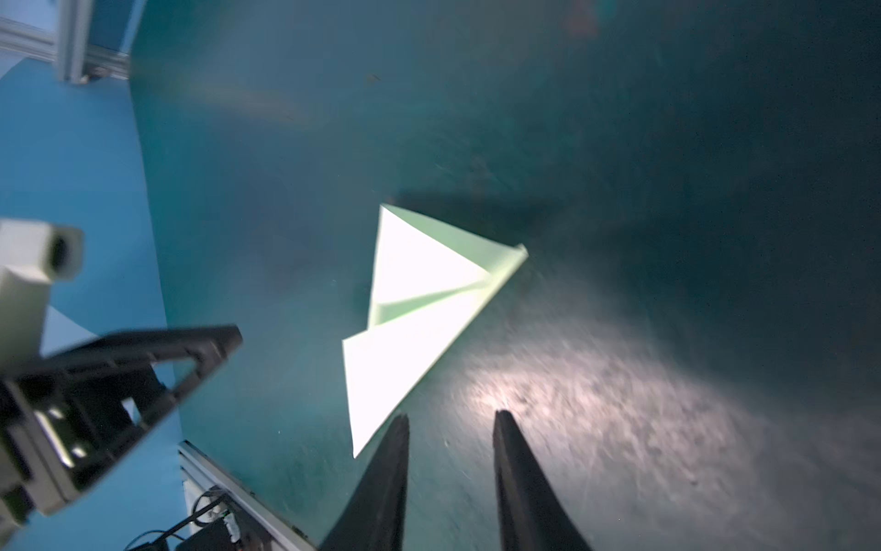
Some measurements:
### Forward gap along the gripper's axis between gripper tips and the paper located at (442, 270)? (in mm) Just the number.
89

